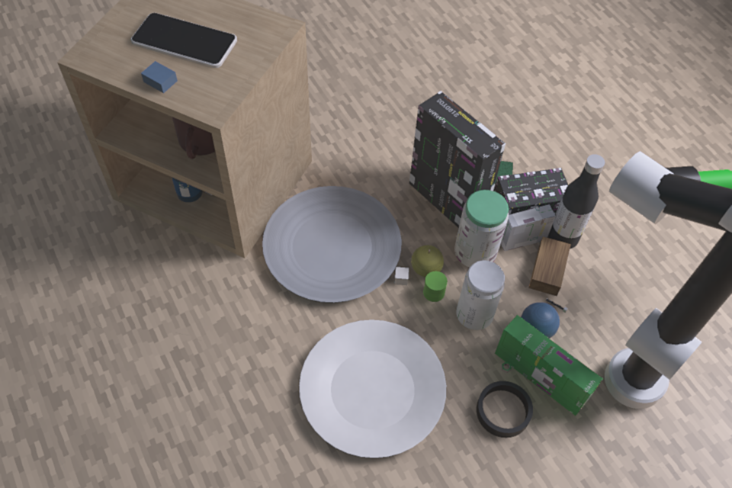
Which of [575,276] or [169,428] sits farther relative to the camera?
[575,276]

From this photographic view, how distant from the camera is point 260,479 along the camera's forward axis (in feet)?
4.14

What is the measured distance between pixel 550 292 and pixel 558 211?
150 mm

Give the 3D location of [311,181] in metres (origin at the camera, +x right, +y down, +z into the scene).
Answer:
(-0.110, -0.127, 1.591)

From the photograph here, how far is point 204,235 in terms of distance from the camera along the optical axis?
149.3 centimetres

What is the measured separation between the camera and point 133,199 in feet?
5.03

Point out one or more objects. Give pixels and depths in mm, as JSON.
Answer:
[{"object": "plate", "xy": [332, 244], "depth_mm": 1505}, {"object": "bottle", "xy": [577, 203], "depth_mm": 1401}]

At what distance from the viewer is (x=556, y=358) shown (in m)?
1.29

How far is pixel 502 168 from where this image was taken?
5.196ft

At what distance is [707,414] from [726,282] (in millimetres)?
332

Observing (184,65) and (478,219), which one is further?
(478,219)

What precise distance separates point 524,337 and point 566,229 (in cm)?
26.5

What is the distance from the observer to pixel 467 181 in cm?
141.7

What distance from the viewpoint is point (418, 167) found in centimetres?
152.7

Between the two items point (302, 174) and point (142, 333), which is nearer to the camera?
point (142, 333)

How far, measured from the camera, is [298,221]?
1.53 meters

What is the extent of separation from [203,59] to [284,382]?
0.55 metres

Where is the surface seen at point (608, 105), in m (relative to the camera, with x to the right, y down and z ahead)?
(0.528, -0.302, 1.726)
